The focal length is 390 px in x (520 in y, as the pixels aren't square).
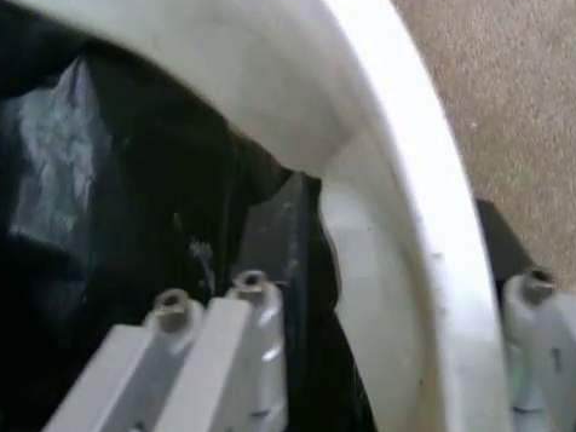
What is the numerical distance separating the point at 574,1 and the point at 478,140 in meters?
0.131

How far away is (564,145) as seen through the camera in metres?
0.325

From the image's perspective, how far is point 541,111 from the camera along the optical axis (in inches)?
13.11

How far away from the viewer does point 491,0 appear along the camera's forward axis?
35.5 centimetres

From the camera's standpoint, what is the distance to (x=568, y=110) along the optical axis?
32.7 centimetres

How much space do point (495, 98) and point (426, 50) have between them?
0.239 ft

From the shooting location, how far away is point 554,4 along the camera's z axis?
1.111 ft

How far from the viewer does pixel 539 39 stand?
0.340m

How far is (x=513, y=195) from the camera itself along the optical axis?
1.085 feet

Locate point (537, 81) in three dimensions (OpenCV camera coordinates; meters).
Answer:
(0.228, -0.092, 0.336)

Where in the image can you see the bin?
(78,207)

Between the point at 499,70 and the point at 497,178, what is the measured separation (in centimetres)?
7.7

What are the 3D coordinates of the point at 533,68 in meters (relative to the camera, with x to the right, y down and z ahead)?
(0.225, -0.101, 0.339)

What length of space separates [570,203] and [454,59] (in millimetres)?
140

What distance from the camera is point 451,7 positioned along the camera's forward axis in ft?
1.196
